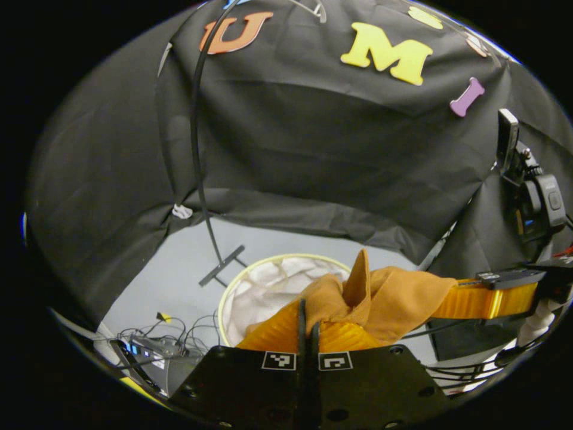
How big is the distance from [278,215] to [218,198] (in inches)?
14.36

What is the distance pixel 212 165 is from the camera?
0.881 metres

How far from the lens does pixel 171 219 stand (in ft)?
3.190

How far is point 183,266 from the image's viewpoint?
0.847m

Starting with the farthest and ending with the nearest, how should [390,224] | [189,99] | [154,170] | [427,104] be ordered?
1. [390,224]
2. [154,170]
3. [189,99]
4. [427,104]

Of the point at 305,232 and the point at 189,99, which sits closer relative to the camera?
the point at 189,99

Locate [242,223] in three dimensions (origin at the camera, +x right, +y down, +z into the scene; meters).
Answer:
(-0.255, 0.055, 1.099)

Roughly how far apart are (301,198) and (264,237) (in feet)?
1.023

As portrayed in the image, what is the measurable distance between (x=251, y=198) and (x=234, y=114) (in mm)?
513

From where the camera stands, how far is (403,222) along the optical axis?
897 millimetres

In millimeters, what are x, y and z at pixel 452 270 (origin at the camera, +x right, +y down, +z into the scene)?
(801, 313, 649)

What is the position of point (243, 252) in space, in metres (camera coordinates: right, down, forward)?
(-0.227, 0.217, 0.961)

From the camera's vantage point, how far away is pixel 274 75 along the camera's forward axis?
519mm

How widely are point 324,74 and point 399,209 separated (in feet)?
2.576

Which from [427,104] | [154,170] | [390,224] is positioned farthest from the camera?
[390,224]

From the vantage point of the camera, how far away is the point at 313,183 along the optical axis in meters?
0.879

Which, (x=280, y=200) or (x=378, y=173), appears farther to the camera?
(x=280, y=200)

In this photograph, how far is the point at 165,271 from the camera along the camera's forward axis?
803 mm

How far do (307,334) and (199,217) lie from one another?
3.730 ft

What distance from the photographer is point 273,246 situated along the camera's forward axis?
100.5cm

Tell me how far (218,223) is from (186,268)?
1.184 feet

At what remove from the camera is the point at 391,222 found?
0.945m

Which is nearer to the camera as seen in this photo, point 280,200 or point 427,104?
point 427,104
